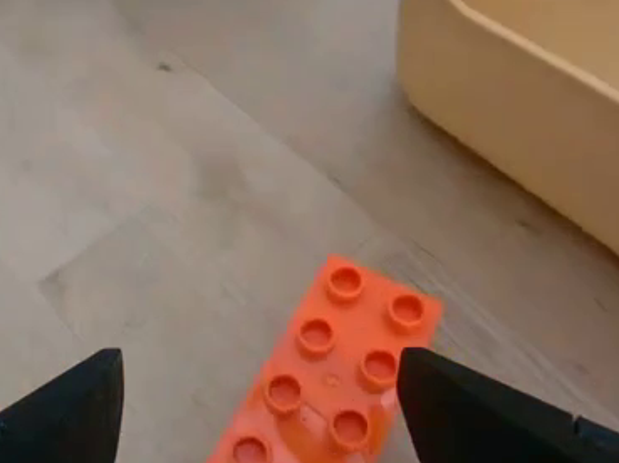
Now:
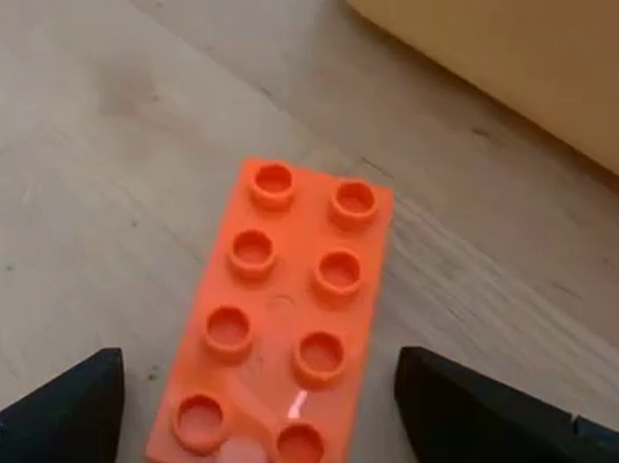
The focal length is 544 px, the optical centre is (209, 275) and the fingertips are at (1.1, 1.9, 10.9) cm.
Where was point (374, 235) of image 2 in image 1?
[419, 339]
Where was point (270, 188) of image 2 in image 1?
[341, 287]
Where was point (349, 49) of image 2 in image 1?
[409, 140]
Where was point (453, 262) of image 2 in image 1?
[490, 341]
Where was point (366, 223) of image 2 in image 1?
[414, 329]
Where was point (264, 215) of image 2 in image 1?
[331, 306]
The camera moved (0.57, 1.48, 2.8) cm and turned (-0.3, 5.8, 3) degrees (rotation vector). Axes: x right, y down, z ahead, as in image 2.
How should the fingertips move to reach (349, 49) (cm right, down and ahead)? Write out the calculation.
In image 1: (409, 140)
Lens distortion: small
With the camera's turn undone = (409, 140) rotated by (0.3, -5.8, -3) degrees = (342, 133)
Parallax in y = 133 - 49 = 84 px
Pixels from centre = 133 - 275 = -142 px
Depth = (focal length * move down - pixels from centre * move ahead) / parallax = (544 * 1.48 - (-142) * 2.8) / 84 = (805.12 - (-397.6)) / 84 = 1202.72 / 84 = 14.3 cm
Right of the camera = (x - centre x) * depth / focal length = (349 - 209) * 14.3 / 544 = 3.7 cm
Down from the camera = (y - centre y) * depth / focal length = (49 - 275) * 14.3 / 544 = -5.9 cm
Offset = (right, down, depth) - fingertips = (3.7, -5.9, 14.3) - (1.1, 1.9, 10.9) = (2.6, -7.8, 3.4) cm
Between the fingers? no
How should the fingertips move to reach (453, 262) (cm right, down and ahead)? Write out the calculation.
In image 1: (490, 341)
Lens distortion: small
With the camera's turn undone = (490, 341) rotated by (0.3, -5.8, -3) degrees = (426, 322)
Parallax in y = 322 - 262 = 60 px
Pixels from centre = 322 - 275 = 47 px
Depth = (focal length * move down - pixels from centre * move ahead) / parallax = (544 * 1.48 - 47 * 2.8) / 60 = (805.12 - 131.6) / 60 = 673.52 / 60 = 11.2 cm
Right of the camera = (x - centre x) * depth / focal length = (453 - 209) * 11.2 / 544 = 5.0 cm
Down from the camera = (y - centre y) * depth / focal length = (262 - 275) * 11.2 / 544 = -0.3 cm
Offset = (right, down, depth) - fingertips = (5.0, -0.3, 11.2) - (1.1, 1.9, 10.9) = (3.9, -2.2, 0.3) cm
Between the fingers? no
